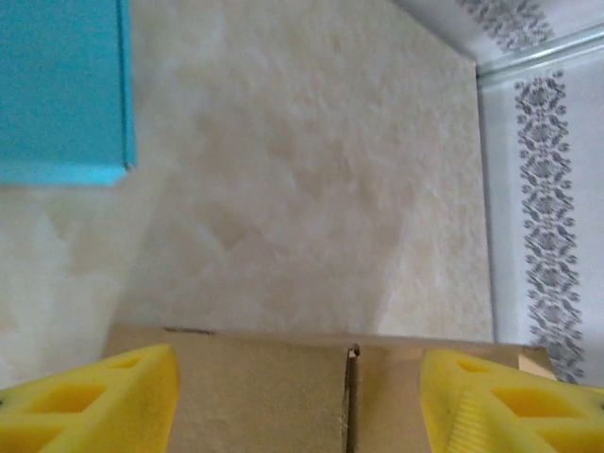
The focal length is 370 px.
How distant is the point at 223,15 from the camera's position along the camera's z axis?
249 mm

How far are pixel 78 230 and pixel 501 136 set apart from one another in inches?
26.88

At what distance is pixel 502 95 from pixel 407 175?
372mm

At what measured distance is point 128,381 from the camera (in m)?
0.07

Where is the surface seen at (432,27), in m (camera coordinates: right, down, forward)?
(0.187, -0.275, 0.501)

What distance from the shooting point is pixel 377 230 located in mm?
370

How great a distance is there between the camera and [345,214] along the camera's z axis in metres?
0.33

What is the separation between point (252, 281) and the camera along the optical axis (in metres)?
0.26

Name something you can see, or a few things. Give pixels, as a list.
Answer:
- cardboard wall [275,387]

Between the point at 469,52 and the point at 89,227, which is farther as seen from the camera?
the point at 469,52

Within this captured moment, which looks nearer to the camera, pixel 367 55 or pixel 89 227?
pixel 89 227

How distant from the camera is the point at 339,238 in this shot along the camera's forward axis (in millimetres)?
326

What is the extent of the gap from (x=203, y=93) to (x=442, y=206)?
13.88 inches

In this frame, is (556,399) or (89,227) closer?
(556,399)

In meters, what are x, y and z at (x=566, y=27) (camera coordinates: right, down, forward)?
(0.395, -0.294, 0.536)

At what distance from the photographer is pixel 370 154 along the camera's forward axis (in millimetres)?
368

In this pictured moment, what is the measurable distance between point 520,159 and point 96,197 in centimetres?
66.4

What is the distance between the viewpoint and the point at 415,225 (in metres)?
0.43
